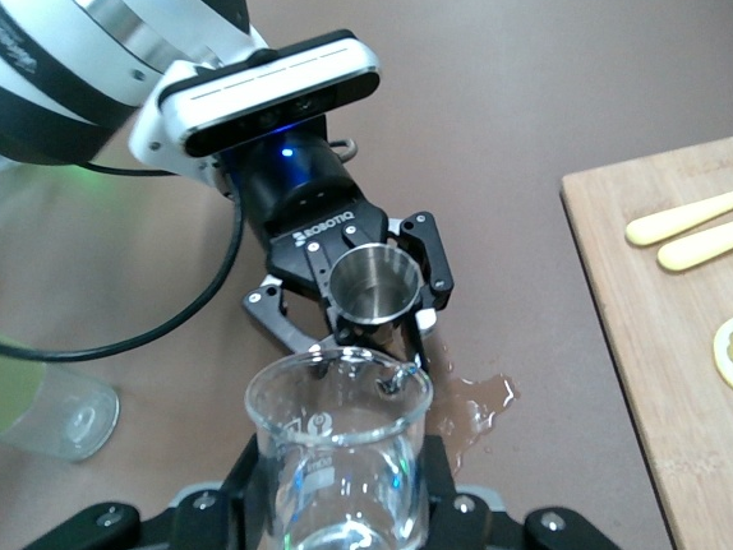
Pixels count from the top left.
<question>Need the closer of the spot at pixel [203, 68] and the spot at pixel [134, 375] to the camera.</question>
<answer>the spot at pixel [203, 68]</answer>
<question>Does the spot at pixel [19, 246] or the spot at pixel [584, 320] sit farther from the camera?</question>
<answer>the spot at pixel [19, 246]</answer>
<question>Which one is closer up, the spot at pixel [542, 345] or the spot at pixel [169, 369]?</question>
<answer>the spot at pixel [542, 345]</answer>
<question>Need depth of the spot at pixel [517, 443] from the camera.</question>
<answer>approx. 326 mm</answer>
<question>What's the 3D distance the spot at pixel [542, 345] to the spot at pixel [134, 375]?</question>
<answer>approx. 362 mm</answer>
